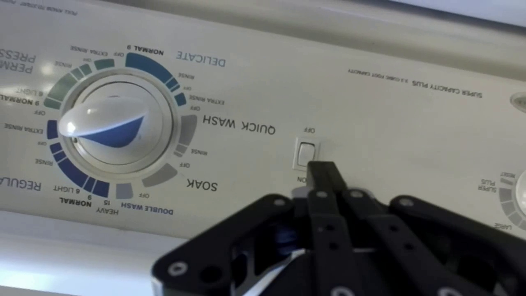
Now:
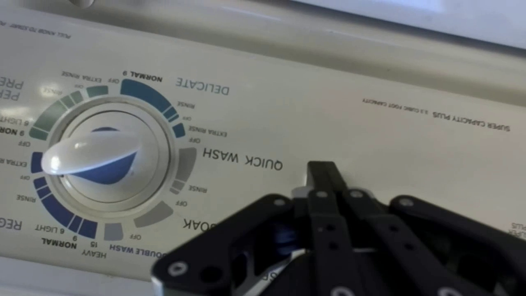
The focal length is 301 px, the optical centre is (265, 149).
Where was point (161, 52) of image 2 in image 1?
[162, 27]
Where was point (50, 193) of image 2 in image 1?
[65, 157]
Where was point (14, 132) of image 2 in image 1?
[30, 102]
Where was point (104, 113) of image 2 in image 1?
[111, 84]
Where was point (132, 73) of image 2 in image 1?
[135, 47]
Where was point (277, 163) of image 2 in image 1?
[271, 128]
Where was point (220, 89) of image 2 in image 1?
[217, 61]
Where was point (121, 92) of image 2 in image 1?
[126, 65]
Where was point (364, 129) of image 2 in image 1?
[349, 97]
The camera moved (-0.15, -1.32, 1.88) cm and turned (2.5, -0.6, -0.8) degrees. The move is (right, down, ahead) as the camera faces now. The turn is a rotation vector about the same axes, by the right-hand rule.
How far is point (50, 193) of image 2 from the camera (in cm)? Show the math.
Same point in image 1: (65, 157)
Lens distortion: small
Corrected for the turn = (65, 157) rotated by (-2.5, 0.6, 0.8) degrees = (69, 167)
Disparity in y = 167 - 193 = -26 px
Pixels from centre = 167 - 149 = 18 px
Depth = (focal length · move down - pixels from centre · move ahead) / disparity = (301 · (-1.32) - 18 · 1.88) / (-26) = (-397.32 - 33.84) / (-26) = -431.16 / (-26) = 16.6 cm
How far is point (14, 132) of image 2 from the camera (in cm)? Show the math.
Same point in image 1: (30, 102)
Lens distortion: small
Corrected for the turn = (30, 102) rotated by (-2.5, 0.6, 0.8) degrees = (37, 112)
Disparity in x = 37 - 14 = 23 px
Pixels from centre = 37 - 265 = -228 px
Depth = (focal length · move right - pixels from centre · move ahead) / disparity = (301 · (-0.15) - (-228) · 1.88) / 23 = (-45.15 - (-428.64)) / 23 = 383.49 / 23 = 16.7 cm
